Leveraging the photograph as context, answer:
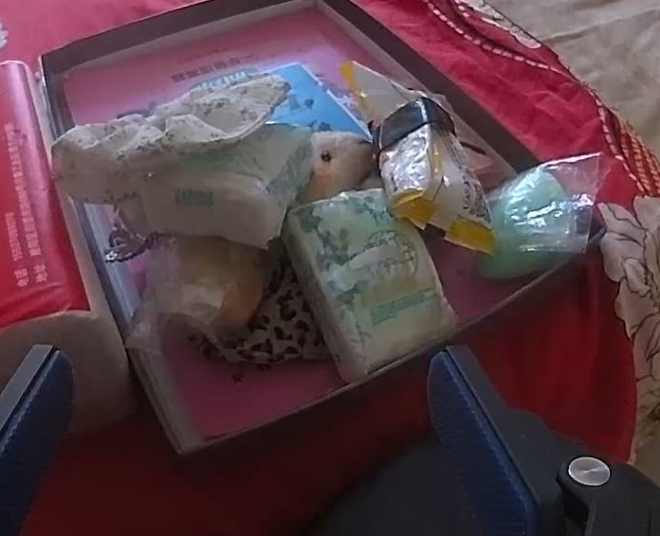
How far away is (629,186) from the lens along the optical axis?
0.323m

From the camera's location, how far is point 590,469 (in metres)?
0.080

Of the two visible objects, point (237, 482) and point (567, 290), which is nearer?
point (237, 482)

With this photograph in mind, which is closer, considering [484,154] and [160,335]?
[160,335]

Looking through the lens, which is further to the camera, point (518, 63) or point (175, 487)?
point (518, 63)

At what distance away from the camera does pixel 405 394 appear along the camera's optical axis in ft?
0.877

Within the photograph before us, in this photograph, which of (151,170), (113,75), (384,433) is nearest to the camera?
(151,170)

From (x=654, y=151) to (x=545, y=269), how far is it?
0.172 meters

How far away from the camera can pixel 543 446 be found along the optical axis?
0.088 metres

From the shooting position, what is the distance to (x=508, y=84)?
15.00 inches

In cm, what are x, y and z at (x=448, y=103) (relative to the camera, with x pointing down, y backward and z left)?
(-9.9, -34.5, -7.4)

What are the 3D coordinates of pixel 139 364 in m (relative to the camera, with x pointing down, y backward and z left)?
(0.040, -0.228, 0.076)

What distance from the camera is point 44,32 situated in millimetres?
437

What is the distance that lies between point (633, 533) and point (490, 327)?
0.197 meters

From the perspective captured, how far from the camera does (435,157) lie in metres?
0.246

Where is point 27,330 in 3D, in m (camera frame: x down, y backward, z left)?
(0.023, -0.177, 0.100)

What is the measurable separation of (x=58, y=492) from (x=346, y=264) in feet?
0.522

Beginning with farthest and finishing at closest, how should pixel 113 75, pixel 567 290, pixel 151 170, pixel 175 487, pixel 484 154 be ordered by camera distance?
pixel 113 75 → pixel 484 154 → pixel 567 290 → pixel 175 487 → pixel 151 170

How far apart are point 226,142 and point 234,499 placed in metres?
0.150

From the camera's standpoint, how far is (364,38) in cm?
40.1

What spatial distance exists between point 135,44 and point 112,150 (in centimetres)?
22.9

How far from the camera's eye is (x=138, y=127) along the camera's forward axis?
0.699ft

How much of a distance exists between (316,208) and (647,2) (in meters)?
0.473
